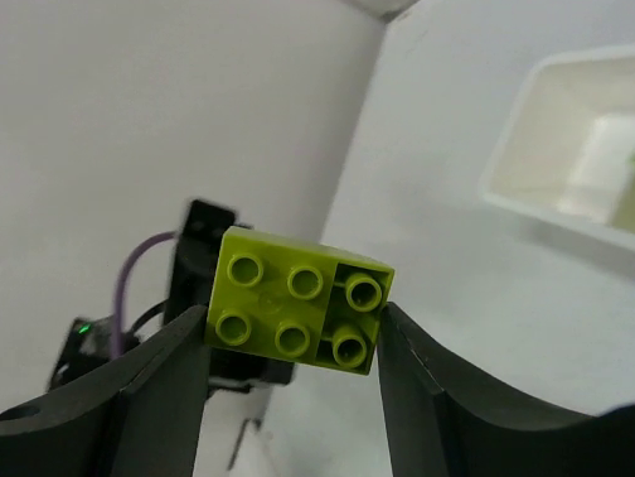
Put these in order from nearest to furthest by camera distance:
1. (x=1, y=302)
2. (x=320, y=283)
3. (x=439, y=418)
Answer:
(x=439, y=418) < (x=320, y=283) < (x=1, y=302)

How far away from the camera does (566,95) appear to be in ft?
1.071

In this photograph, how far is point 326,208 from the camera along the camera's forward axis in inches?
33.94

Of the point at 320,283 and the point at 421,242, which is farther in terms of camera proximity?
the point at 421,242

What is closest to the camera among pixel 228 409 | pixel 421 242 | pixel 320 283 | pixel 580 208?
pixel 320 283

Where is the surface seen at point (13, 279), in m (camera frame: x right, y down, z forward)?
(-0.442, 0.060, 0.712)

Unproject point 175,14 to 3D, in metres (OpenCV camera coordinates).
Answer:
(-0.218, -0.343, 0.766)

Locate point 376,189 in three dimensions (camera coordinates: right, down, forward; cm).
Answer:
(7.6, -6.3, 65.3)

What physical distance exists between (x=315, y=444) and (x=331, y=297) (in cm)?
50.5

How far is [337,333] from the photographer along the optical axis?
133 millimetres

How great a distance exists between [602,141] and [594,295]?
10.3 cm

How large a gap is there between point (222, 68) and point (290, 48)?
4.72 inches

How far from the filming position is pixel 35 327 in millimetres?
725

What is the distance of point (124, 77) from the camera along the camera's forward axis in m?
0.748

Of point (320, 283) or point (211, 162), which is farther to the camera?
point (211, 162)

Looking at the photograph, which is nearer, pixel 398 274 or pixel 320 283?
pixel 320 283

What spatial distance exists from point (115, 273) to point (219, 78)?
0.345 m

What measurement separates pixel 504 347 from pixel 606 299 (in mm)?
85

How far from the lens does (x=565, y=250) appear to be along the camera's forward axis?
13.04 inches

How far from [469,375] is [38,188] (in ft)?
2.524

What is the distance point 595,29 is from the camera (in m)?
0.369

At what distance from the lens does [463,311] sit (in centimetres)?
41.1

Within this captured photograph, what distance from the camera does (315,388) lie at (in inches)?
25.06
